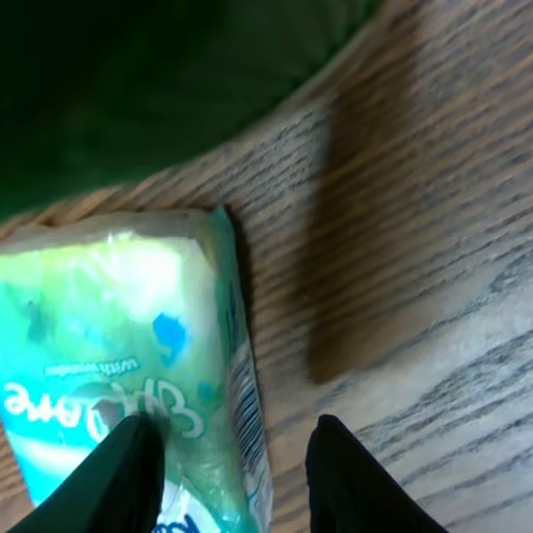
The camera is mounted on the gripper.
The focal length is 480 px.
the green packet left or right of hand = left
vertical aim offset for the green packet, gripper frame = 3 centimeters up
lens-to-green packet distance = 9 centimeters
